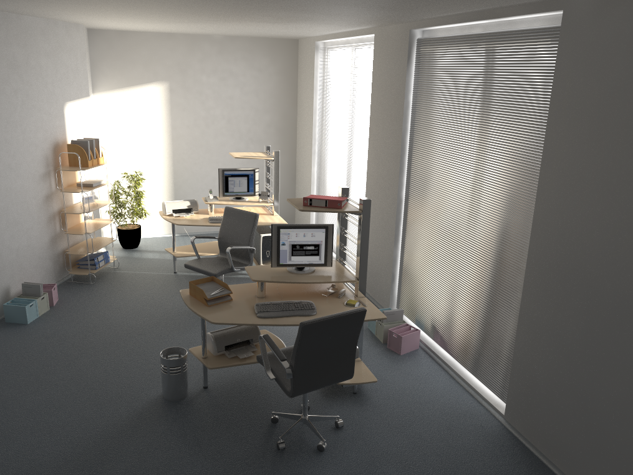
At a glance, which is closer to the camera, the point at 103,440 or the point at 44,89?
the point at 103,440

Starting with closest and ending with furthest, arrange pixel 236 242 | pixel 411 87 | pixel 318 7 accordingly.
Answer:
pixel 318 7 < pixel 411 87 < pixel 236 242

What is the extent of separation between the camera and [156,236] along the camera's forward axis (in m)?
8.57

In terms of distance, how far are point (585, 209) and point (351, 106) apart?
397cm

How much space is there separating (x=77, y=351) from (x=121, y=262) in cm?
247

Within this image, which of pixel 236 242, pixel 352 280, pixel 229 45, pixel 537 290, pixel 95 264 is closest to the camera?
pixel 537 290

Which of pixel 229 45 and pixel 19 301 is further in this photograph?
pixel 229 45

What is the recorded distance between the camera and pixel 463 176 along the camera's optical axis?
4643 millimetres

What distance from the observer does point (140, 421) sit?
4.10 meters

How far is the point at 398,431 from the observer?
4074 mm

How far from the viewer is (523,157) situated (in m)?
3.93

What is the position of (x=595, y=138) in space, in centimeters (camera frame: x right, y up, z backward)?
(163, 58, -323)

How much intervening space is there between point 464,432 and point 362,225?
5.68ft

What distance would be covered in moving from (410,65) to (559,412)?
10.9ft

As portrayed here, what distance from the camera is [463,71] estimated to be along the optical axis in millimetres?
4554

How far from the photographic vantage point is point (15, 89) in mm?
5654

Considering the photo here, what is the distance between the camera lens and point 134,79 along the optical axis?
787 cm

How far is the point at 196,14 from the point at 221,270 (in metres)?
2.45

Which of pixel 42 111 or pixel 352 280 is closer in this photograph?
pixel 352 280

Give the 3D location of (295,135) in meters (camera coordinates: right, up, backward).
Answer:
(-0.34, 1.63, -8.86)

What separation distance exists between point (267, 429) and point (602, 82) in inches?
125

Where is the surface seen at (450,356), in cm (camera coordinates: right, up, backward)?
(123, -109, -508)

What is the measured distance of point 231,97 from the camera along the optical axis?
27.5 feet
